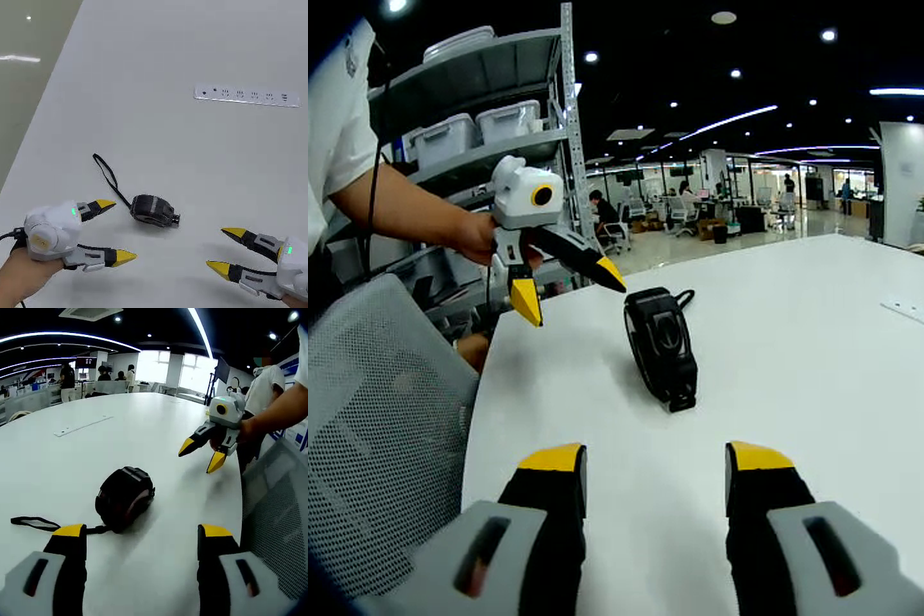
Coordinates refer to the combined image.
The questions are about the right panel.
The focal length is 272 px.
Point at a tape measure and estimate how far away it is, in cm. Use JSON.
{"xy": [660, 343], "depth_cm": 21.5}
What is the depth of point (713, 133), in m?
4.817
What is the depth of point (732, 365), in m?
0.269
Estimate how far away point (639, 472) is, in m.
0.168
